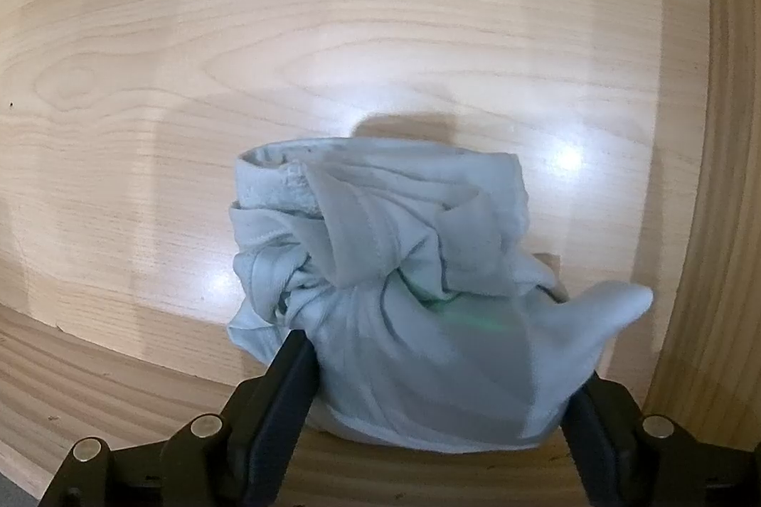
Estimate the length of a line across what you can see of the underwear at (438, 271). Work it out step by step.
Real size ≈ 8.0 cm
Edges: (414, 449), (455, 147)
Size in the image = sqrt((455 - 414)^2 + (449 - 147)^2) = 305 px
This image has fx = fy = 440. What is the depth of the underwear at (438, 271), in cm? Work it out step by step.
Depth = focal length * real size / size in the image = 440 * 8.0 / 305 = 11.5 cm
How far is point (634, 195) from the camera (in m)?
0.16
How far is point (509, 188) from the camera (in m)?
0.11
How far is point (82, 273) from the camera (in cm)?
15.3
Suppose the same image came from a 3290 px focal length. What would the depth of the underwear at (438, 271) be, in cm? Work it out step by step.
Depth = focal length * real size / size in the image = 3290 * 8.0 / 305 = 86.3 cm
